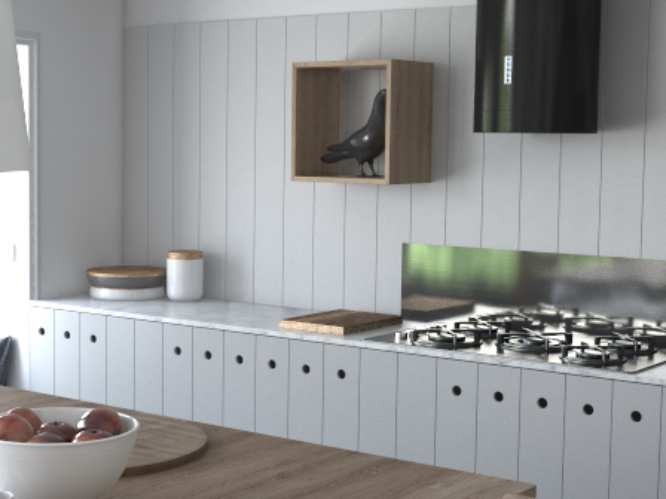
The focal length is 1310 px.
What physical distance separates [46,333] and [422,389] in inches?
72.1

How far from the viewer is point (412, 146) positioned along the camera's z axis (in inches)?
193

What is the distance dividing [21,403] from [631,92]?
2.35 meters

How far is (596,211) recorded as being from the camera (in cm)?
465

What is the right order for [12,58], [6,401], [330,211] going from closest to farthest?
[12,58] → [6,401] → [330,211]

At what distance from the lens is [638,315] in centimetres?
459

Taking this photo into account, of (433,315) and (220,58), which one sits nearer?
(433,315)

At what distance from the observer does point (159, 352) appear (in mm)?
5104

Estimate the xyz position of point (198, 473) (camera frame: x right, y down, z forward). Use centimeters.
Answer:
(-28, 47, 275)

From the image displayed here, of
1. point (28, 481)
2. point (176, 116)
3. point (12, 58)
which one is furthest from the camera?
point (176, 116)

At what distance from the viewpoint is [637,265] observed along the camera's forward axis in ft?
15.0

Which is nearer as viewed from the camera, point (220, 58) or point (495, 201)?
point (495, 201)

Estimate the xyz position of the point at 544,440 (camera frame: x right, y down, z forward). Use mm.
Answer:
(665, 601, 4186)

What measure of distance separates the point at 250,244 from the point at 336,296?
483 mm

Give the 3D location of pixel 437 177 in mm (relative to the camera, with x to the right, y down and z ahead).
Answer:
(393, -273, 5004)

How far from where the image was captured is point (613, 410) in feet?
13.3

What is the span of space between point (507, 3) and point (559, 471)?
1.52 meters

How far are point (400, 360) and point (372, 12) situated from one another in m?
1.45

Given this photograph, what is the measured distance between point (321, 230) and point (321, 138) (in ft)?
1.31

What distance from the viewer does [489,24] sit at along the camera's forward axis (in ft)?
14.4

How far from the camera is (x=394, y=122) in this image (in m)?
4.78

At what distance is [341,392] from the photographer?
15.2 feet

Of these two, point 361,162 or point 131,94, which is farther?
point 131,94
